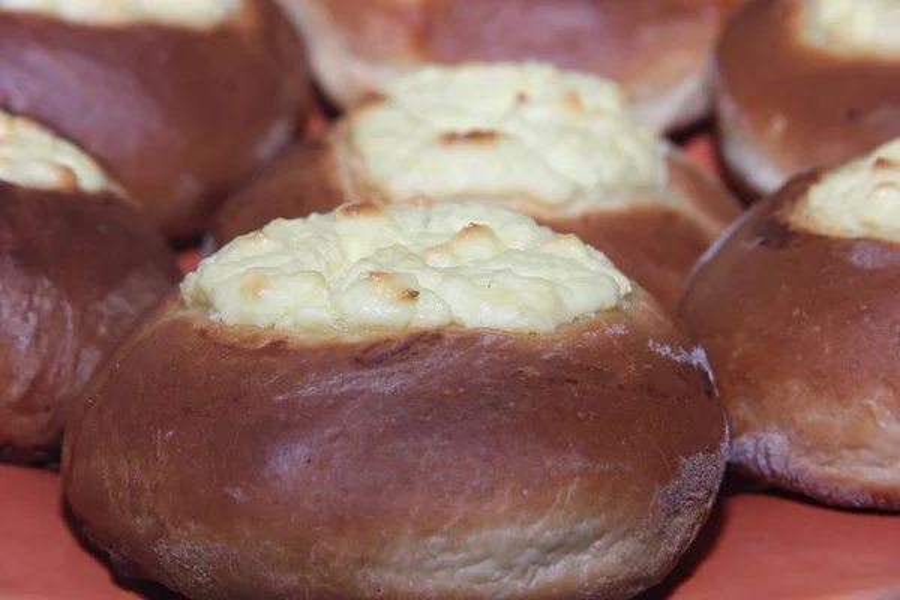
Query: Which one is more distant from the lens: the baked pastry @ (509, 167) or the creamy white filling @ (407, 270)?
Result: The baked pastry, by depth.
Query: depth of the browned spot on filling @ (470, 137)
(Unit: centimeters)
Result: Roughly 32.0 centimeters.
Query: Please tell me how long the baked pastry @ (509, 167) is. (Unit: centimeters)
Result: Maybe 9.1 centimeters.
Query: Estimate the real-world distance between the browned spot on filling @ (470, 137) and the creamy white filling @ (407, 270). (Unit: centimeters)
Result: They're about 5.7 centimeters apart.
